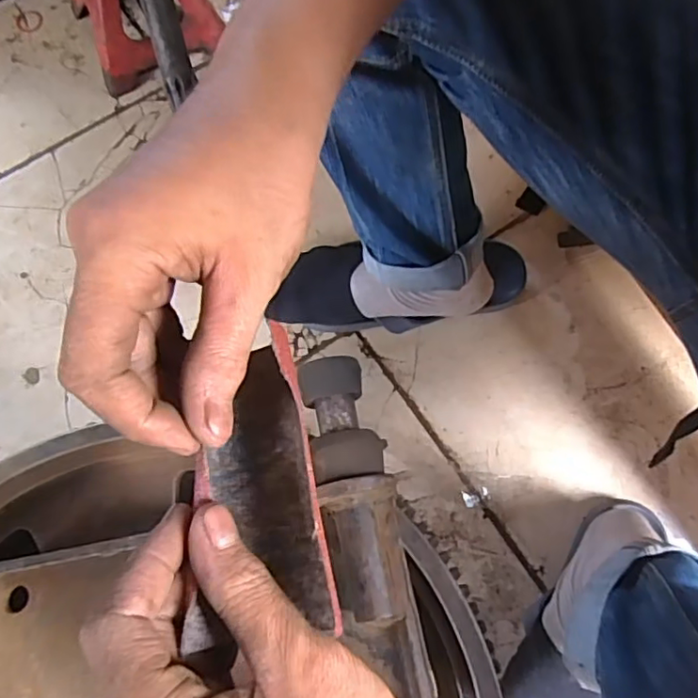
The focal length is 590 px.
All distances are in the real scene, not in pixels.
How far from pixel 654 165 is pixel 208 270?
0.293m

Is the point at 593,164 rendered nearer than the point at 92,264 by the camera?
No

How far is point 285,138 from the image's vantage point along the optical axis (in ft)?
0.632

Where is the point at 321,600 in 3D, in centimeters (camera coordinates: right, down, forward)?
(-0.9, 7.9, 18.6)

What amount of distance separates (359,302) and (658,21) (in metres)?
0.344

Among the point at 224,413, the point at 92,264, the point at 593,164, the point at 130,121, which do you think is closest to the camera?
the point at 92,264

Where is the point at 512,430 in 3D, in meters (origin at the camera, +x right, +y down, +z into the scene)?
(0.174, 0.087, 0.629)

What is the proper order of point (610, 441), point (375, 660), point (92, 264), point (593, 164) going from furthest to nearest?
1. point (610, 441)
2. point (593, 164)
3. point (375, 660)
4. point (92, 264)

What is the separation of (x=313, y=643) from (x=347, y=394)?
12.0cm

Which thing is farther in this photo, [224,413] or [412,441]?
[412,441]

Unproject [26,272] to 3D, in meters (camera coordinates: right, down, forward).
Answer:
(-0.369, -0.088, 0.676)

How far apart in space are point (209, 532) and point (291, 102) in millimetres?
141

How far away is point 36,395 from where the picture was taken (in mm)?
640

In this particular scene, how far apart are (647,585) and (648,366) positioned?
0.958ft

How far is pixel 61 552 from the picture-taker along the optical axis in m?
0.271

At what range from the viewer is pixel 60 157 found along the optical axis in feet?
2.350

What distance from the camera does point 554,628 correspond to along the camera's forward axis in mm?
511

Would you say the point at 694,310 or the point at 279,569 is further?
the point at 694,310

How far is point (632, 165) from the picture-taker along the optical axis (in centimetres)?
35.5

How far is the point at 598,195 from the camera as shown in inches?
14.84

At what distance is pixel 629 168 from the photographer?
356 millimetres

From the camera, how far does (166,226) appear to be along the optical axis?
6.73 inches

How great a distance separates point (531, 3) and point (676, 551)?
39.7 centimetres
